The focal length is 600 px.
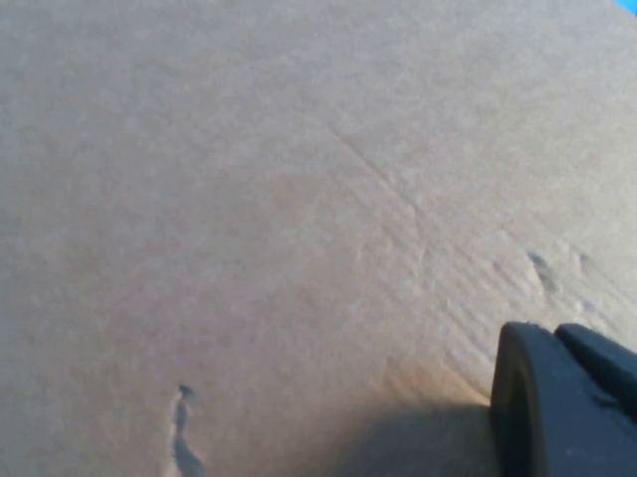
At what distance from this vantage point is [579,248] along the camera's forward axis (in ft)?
0.53

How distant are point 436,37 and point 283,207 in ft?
0.32

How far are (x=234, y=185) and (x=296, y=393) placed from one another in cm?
5.4

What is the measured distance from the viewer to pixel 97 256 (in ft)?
0.42

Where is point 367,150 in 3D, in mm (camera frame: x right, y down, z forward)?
(15, -26, 165)

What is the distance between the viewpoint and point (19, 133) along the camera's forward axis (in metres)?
0.14

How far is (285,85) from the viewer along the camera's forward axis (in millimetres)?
173

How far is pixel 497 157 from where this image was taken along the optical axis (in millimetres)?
175

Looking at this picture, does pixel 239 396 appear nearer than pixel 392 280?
Yes

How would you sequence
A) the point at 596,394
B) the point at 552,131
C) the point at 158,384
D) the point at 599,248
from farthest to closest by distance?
the point at 552,131
the point at 599,248
the point at 158,384
the point at 596,394

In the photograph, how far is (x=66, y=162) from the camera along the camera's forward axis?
140mm

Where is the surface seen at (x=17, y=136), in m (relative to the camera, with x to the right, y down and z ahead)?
(-0.068, -0.025, 0.141)

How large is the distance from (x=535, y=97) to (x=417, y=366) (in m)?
0.11

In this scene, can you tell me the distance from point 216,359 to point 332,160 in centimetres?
6.5

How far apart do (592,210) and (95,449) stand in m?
0.14

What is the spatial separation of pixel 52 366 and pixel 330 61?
12.0 cm

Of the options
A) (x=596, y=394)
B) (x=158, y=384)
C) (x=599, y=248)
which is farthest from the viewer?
(x=599, y=248)

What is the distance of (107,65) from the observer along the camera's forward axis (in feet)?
0.53

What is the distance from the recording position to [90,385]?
111 mm

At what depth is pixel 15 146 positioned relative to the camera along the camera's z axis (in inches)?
5.47

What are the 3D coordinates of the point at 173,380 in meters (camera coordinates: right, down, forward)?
(-0.026, 0.026, 0.115)

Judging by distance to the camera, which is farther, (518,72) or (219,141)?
(518,72)

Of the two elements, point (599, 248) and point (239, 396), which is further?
point (599, 248)
